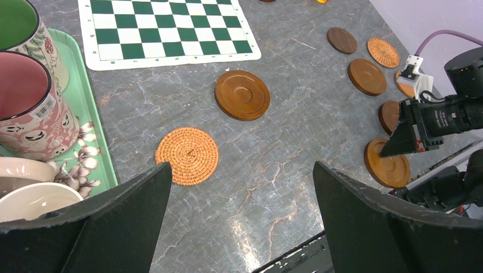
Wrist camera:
how far the woven coaster at 187,148 from the tan wooden coaster at 389,169
=> approx. 0.415 m
For my lab report, what is the width of the dark wooden coaster at 242,95?
=> approx. 0.107 m
